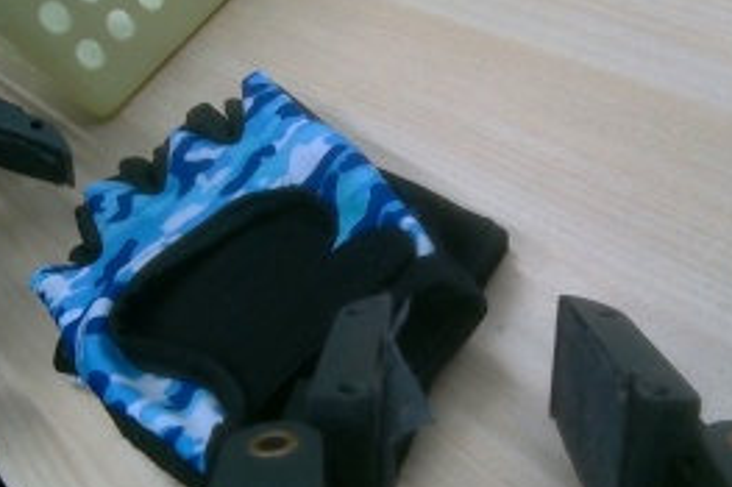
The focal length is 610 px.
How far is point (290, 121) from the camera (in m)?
0.16
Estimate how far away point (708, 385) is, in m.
0.12
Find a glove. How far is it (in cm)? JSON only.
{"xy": [254, 229], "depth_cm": 14.2}
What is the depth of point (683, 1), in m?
0.17
